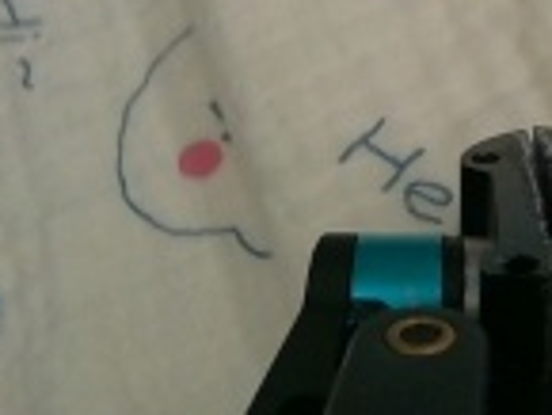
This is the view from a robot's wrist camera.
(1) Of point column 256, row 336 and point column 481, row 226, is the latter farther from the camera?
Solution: no
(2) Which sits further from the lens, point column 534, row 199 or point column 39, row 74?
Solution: point column 39, row 74
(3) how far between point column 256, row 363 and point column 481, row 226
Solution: approximately 2.1 inches
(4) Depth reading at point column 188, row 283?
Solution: approximately 5.7 inches
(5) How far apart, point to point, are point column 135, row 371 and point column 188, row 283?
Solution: approximately 0.6 inches
